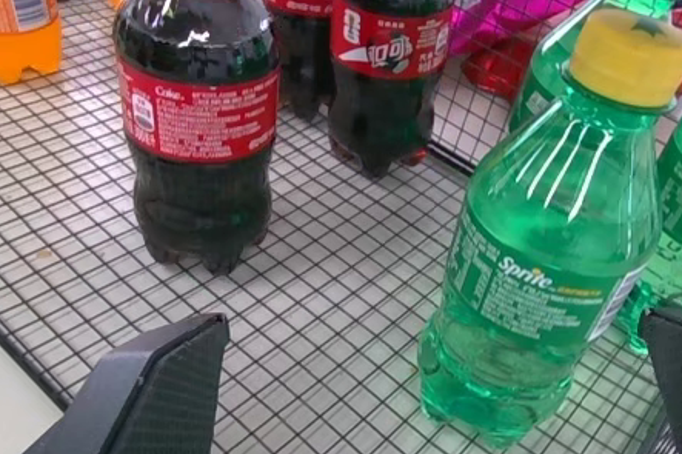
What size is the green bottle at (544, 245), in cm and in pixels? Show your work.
Physical size ≈ 15.7 cm
Edges: (439, 418), (677, 28)
Size in pixels = sqrt((677 - 439)^2 + (418 - 28)^2) = 457 px
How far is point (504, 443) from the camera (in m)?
0.248
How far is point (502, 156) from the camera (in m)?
0.184
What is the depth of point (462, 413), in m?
0.236
